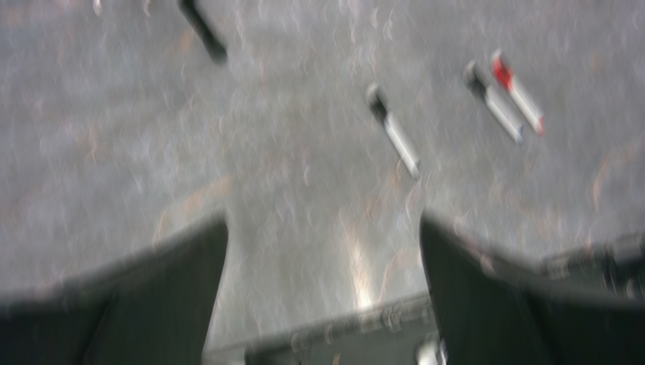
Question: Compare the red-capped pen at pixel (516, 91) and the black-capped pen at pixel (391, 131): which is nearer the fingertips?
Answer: the black-capped pen

